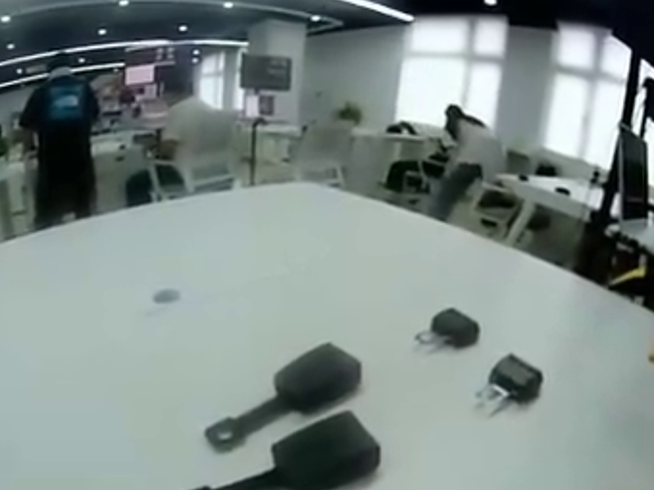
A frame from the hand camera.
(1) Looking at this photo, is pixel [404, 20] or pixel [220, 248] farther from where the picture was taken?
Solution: Pixel [404, 20]
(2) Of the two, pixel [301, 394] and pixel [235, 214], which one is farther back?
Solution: Pixel [235, 214]
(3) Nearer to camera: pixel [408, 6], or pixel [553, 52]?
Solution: Pixel [553, 52]
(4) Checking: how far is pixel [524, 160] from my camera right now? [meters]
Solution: 4.08 metres
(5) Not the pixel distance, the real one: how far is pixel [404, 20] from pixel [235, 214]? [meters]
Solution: 5.30 metres
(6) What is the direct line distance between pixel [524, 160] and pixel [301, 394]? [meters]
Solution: 4.47 metres
